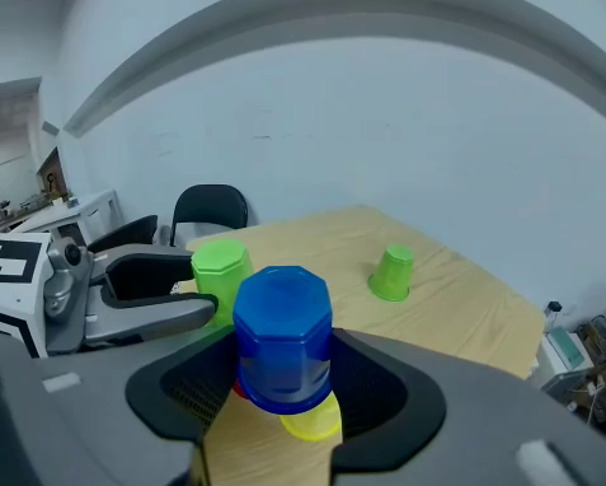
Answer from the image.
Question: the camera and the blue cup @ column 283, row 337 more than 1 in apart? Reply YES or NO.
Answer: YES

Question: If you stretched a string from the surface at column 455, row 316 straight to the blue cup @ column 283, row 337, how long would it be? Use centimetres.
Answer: 32.7 cm

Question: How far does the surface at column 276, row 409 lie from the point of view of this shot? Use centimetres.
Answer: 8.7 cm

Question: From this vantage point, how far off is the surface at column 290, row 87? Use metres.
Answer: 0.555 m

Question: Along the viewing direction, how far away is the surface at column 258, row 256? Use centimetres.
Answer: 40.5 cm

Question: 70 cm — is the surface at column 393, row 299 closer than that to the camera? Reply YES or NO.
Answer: YES

